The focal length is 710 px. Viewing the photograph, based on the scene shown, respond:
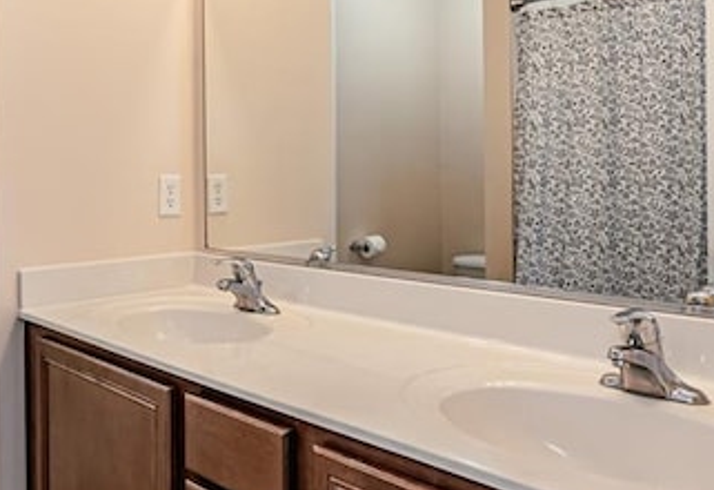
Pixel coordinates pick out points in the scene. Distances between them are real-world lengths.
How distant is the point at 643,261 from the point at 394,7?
78 cm

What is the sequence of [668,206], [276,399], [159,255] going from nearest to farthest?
[276,399] → [668,206] → [159,255]

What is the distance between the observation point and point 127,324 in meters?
1.64

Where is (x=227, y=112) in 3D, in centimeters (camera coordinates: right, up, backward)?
(-38, 39, -201)

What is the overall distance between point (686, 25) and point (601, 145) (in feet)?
0.79

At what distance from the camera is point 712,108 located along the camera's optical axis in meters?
1.25

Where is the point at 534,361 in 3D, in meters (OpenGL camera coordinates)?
(0.30, -0.20, -1.37)

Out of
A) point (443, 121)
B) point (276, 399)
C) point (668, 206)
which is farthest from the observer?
point (443, 121)

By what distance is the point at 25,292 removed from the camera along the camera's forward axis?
1.67 m

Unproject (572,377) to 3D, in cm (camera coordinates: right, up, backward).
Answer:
(34, -21, -127)

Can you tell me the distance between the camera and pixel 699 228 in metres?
1.29

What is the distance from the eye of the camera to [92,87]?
1.78 meters

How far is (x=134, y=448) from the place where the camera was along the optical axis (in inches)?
54.3

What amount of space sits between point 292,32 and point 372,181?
49 centimetres

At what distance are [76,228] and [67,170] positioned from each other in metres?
0.15

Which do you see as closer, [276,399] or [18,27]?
[276,399]

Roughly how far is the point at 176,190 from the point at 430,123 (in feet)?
2.64

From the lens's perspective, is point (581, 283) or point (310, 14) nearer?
point (581, 283)

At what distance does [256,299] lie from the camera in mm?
1792

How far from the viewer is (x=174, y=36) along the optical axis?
1989 mm

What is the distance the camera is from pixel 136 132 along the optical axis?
191 centimetres

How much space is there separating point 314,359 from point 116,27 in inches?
43.1

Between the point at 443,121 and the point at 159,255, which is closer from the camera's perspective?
the point at 443,121
